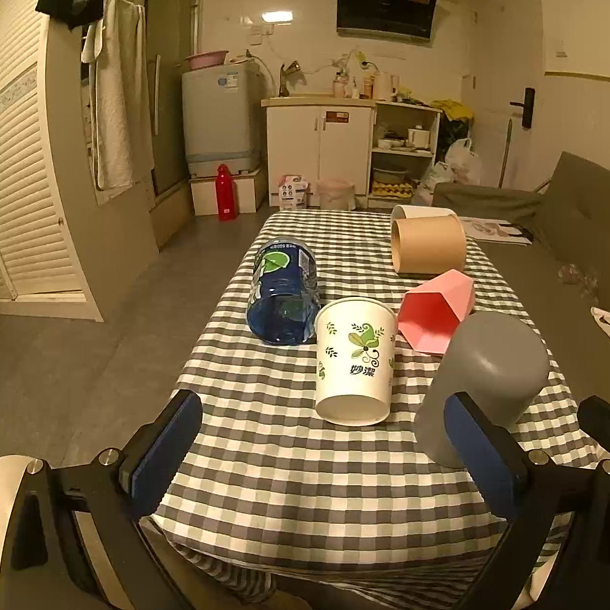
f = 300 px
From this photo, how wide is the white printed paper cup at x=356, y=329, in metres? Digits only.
0.055
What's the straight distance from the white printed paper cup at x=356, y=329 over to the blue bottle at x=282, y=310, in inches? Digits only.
3.0
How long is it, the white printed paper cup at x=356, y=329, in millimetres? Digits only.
99
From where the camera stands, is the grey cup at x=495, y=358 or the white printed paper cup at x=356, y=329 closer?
grey cup
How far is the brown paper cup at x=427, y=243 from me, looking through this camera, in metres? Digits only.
0.353
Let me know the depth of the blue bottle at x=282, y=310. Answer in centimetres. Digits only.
26.4
